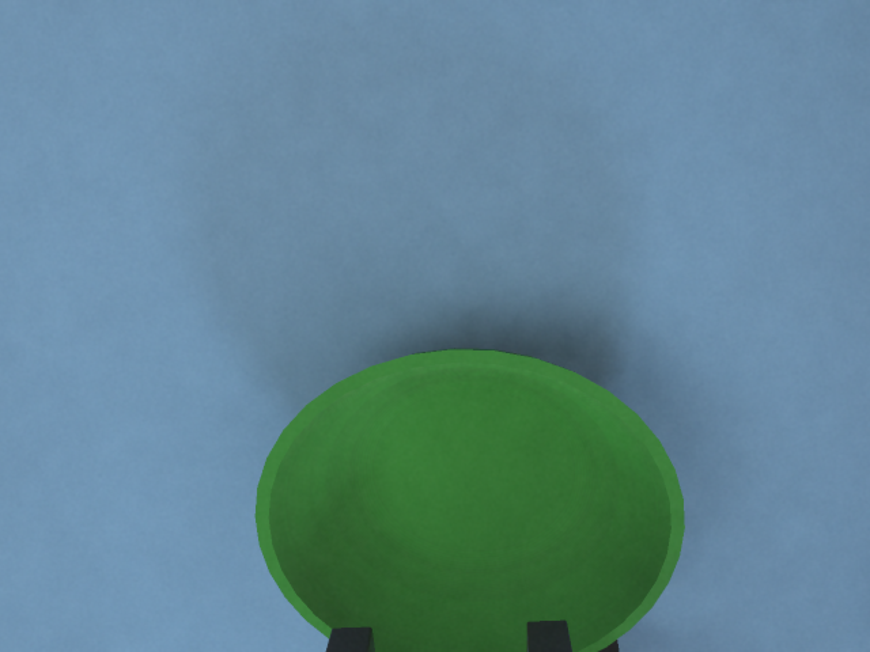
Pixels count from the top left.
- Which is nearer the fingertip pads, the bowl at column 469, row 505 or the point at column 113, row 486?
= bowl
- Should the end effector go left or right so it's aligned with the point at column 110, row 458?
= left
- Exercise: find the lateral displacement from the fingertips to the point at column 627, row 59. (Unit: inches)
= right by 1.4
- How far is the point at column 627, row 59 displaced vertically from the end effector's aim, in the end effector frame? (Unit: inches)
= up by 3.8
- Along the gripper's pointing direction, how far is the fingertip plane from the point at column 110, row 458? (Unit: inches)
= 2.3
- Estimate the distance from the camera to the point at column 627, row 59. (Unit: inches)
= 5.9
